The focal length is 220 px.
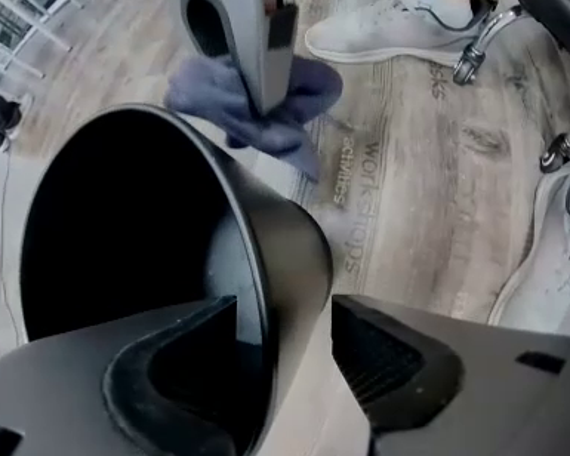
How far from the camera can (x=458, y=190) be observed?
265mm

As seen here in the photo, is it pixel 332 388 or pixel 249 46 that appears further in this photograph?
pixel 332 388

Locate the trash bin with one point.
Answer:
(131, 240)

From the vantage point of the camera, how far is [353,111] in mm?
311

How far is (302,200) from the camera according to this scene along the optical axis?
325 mm

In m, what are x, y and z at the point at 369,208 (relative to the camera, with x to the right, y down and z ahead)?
(0.117, -0.026, 0.299)

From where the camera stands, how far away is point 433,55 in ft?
0.85

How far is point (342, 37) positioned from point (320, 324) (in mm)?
452

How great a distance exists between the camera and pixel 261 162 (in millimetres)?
345

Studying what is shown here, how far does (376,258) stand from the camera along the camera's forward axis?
0.961 ft

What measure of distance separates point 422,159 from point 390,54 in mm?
194

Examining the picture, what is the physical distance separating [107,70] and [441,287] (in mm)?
1028

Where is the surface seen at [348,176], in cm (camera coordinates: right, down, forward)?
(9.2, -7.2, 30.9)

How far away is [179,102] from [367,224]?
268mm

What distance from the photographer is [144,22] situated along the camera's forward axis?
48.6 cm

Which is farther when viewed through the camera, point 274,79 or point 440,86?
point 440,86

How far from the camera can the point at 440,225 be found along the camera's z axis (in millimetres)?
271
